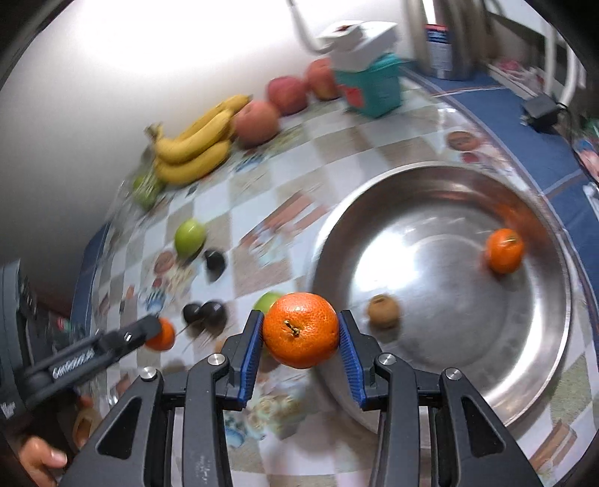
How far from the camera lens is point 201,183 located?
1.138 feet

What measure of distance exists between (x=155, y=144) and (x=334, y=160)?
0.340 meters

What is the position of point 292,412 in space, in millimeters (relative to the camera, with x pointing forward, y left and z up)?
(164, 5, -132)

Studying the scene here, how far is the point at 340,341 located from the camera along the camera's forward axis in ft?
0.353

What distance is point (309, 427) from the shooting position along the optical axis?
153 millimetres

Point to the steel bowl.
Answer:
(554, 337)

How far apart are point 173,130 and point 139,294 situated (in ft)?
1.147

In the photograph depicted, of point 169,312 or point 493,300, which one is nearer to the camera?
point 493,300

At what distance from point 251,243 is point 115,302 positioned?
1.061ft

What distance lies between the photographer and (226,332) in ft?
0.721

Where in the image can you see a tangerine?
[504,250]

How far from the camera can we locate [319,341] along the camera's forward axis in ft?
0.329

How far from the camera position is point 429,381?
0.068 m

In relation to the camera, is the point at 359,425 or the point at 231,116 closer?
the point at 359,425

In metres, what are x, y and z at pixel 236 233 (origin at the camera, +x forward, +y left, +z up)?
(0.269, 0.075, 0.029)

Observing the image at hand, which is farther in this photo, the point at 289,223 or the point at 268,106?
the point at 268,106

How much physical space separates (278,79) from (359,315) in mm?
383

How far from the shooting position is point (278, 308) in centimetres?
11.0

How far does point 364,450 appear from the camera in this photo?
0.421 feet
